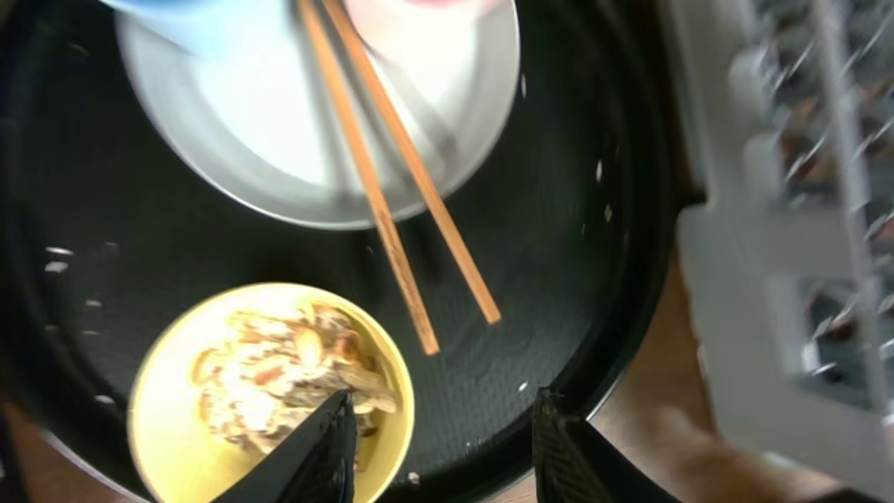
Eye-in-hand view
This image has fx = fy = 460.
- the wooden chopstick at (327, 60) horizontal side vs hand: left
- the round tray at (132, 242) lateral offset: 0.161 m to the left
- the bowl at (190, 463) distance along gripper axis: 0.073 m
- the bowl at (190, 463) left or right of hand: left
